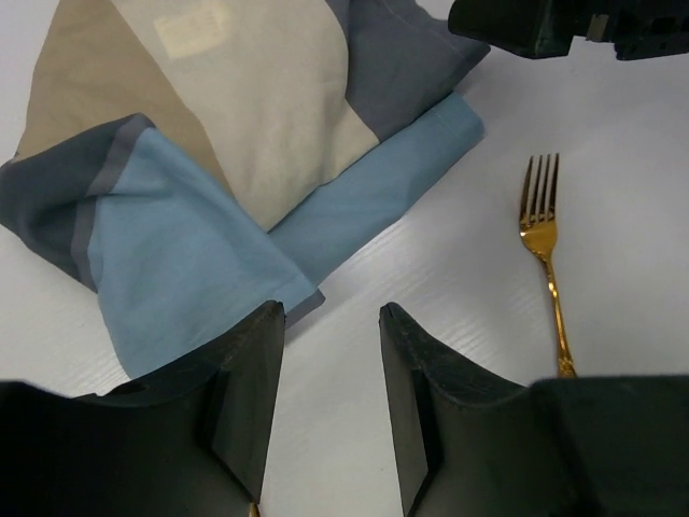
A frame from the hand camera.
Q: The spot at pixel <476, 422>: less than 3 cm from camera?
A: no
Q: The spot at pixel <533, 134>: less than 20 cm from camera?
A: no
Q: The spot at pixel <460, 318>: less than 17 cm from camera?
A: no
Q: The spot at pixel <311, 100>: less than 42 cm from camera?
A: yes
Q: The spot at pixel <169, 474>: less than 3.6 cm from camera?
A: no
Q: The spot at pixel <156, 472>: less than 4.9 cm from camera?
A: no
